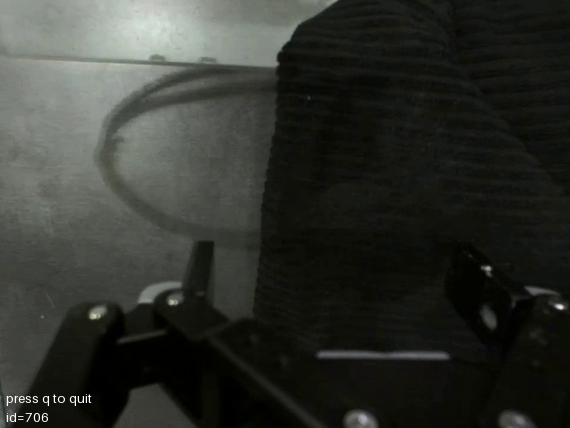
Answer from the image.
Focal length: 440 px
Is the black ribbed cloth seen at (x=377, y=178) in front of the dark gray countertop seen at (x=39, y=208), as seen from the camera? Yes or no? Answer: yes
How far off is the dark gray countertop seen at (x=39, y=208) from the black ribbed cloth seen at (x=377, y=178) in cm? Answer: about 19 cm
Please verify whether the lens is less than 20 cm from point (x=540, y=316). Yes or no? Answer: yes
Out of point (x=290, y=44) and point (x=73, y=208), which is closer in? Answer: point (x=290, y=44)
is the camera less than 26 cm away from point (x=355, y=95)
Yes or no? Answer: yes
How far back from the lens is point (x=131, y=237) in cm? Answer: about 25 cm
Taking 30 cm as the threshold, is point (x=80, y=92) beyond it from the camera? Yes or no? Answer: no
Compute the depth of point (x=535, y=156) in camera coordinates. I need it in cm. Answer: about 22 cm
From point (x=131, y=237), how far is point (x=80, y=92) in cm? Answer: about 8 cm
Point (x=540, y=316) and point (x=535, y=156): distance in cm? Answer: about 13 cm
